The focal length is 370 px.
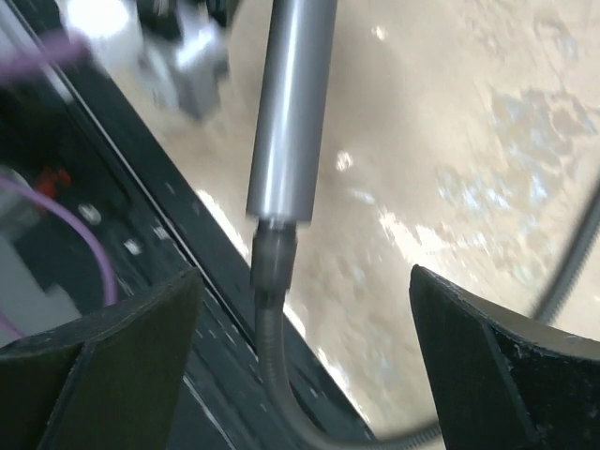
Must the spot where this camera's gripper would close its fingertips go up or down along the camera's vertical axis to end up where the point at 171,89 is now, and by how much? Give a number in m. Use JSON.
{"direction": "up", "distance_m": 0.079}

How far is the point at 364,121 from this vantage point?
33.5 cm

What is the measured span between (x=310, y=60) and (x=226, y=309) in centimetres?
23.1

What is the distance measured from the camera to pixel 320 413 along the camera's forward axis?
316 millimetres

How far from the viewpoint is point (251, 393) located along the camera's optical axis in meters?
0.318

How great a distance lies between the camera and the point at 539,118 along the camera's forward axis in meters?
0.321

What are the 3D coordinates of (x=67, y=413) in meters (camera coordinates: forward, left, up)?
(0.067, 0.044, -0.034)

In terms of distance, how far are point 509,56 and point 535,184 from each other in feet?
0.387

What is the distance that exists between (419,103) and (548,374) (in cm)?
30.8

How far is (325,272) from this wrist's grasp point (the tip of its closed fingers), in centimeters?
17.8

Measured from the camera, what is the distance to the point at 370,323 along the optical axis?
31.8 cm

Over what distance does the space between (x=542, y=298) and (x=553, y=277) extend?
0.020m

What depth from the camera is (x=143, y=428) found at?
9.8 cm

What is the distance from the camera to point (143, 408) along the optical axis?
0.322ft

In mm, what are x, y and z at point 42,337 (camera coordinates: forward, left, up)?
(78, 56, -23)

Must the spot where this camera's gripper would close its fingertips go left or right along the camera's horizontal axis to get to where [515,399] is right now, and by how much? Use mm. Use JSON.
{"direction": "right", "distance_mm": 43}

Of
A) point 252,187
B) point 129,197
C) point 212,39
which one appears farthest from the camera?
point 129,197

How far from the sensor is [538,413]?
66 millimetres

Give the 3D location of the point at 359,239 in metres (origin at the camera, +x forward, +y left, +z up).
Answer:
(0.326, -0.046, -0.008)

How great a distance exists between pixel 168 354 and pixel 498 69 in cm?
35.4

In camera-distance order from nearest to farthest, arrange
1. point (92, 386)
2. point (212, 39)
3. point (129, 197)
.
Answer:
point (92, 386)
point (212, 39)
point (129, 197)

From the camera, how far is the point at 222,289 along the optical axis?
333mm

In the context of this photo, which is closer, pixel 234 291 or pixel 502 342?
pixel 502 342

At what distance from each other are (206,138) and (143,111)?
0.070m

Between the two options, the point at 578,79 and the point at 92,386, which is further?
the point at 578,79

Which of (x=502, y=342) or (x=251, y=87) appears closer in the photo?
(x=502, y=342)

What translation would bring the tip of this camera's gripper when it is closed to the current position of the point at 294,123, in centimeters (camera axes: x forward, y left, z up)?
(1.9, 0.4, 6.7)
